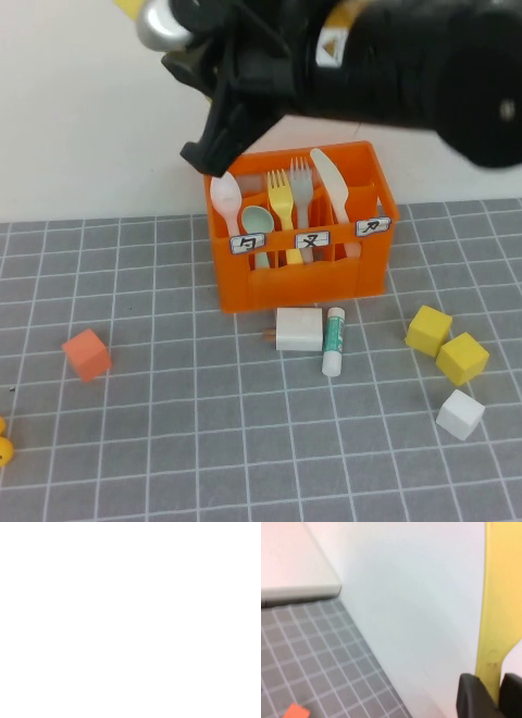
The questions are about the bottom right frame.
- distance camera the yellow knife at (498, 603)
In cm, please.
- Somewhere near 11.2 centimeters.
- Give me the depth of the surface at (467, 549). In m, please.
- Depth: 0.420 meters.
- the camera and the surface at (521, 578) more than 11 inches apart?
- no
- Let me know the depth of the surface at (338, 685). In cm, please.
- Roughly 55.1 centimeters.
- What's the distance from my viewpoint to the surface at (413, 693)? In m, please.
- About 0.587 meters.
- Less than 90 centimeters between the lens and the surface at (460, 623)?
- yes
